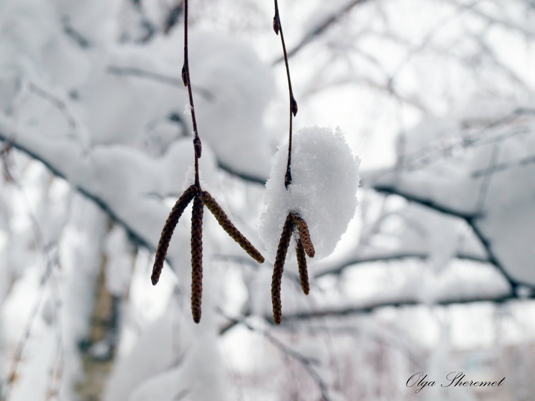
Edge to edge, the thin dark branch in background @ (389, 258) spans 11 mm.
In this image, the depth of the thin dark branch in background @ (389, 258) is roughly 926 mm.
